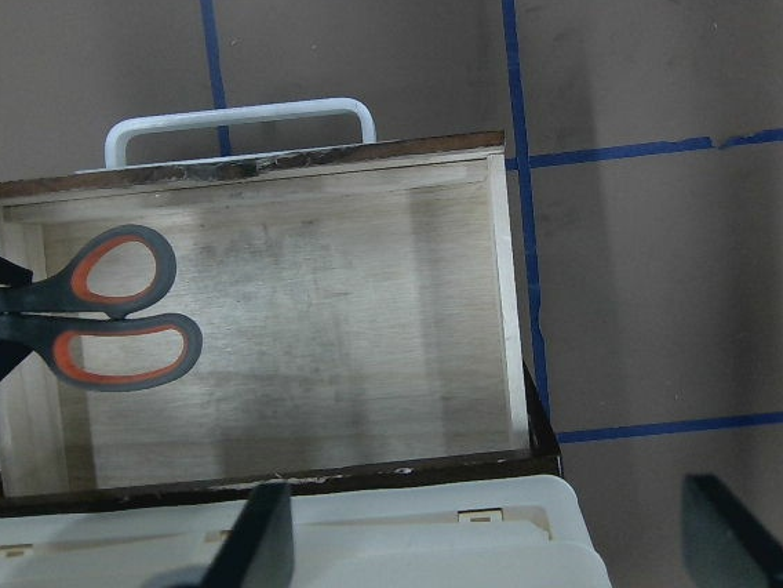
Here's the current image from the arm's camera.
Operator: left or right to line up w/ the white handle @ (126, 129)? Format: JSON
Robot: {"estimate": "left"}
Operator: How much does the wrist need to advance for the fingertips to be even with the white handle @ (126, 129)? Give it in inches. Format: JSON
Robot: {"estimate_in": 9.8}
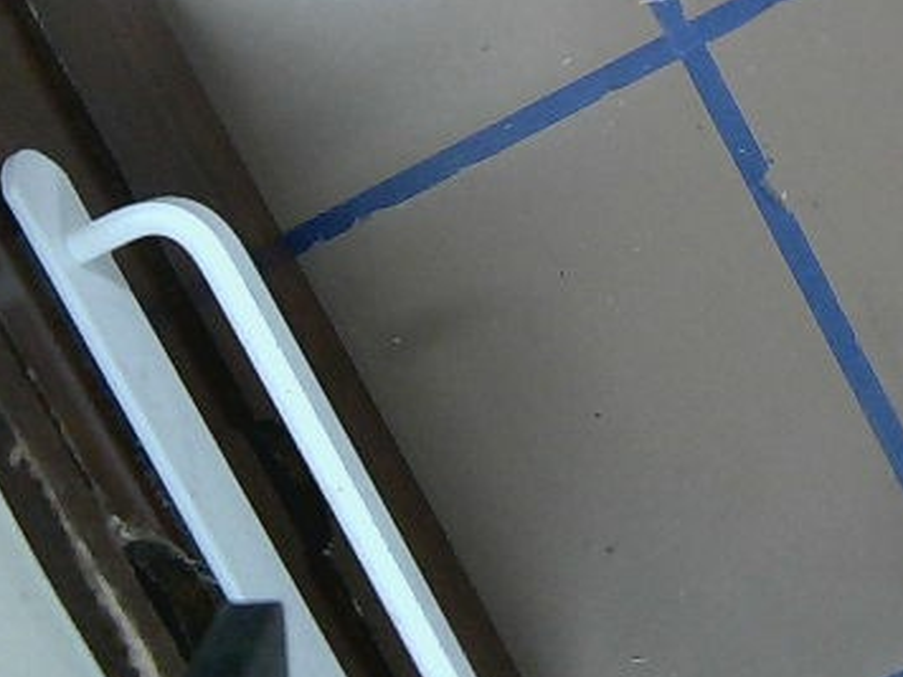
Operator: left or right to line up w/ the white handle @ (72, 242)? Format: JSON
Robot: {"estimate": "left"}
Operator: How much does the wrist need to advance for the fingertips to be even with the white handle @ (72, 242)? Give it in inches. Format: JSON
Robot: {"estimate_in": 4.0}
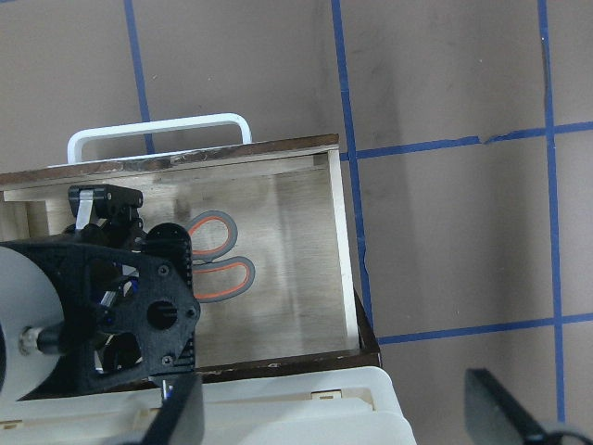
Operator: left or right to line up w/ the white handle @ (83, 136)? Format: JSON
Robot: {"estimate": "left"}
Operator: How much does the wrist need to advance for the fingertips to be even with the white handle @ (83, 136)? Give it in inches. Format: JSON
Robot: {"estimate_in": 9.7}
